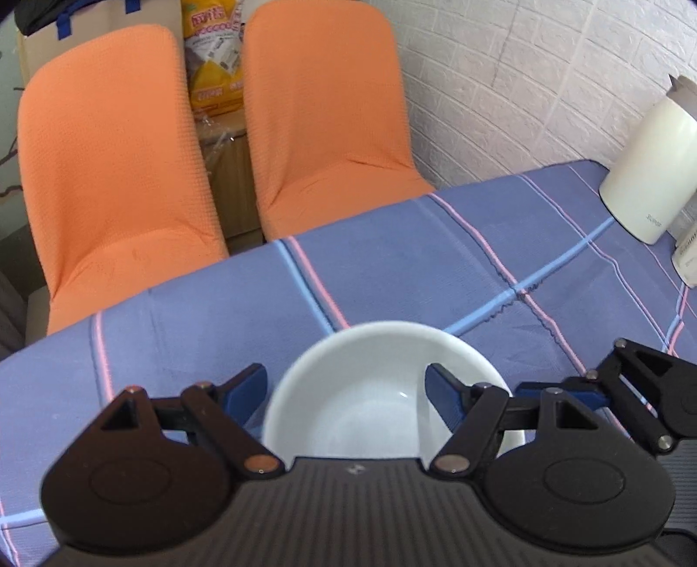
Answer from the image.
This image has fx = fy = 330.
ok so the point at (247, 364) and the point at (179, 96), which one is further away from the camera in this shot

point at (179, 96)

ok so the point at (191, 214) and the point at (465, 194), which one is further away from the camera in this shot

point at (191, 214)

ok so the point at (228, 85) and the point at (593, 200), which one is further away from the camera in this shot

point at (228, 85)

